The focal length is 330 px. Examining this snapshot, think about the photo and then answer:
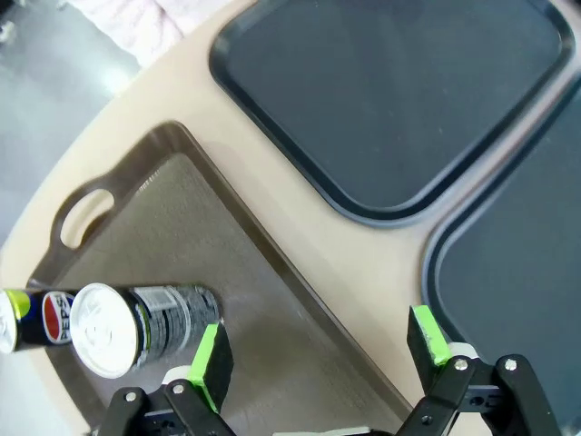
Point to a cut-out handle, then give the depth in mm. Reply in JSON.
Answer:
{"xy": [83, 213], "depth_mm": 273}

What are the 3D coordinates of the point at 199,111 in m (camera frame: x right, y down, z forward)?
(-0.075, -0.101, 0.273)

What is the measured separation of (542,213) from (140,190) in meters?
0.365

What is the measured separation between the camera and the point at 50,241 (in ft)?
0.901

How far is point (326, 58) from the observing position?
0.867 ft

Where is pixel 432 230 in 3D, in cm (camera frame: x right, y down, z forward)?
(11.9, 0.4, 24.6)

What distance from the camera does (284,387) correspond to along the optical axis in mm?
243

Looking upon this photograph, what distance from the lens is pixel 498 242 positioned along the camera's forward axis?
0.239 metres

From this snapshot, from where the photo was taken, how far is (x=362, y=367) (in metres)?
0.242

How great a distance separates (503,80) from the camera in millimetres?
250

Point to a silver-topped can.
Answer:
[136, 318]

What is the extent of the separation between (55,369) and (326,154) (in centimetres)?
34.7

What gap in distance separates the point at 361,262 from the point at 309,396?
0.117m

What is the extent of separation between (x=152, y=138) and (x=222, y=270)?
0.135 meters

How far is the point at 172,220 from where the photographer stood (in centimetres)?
26.5

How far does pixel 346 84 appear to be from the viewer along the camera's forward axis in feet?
0.856
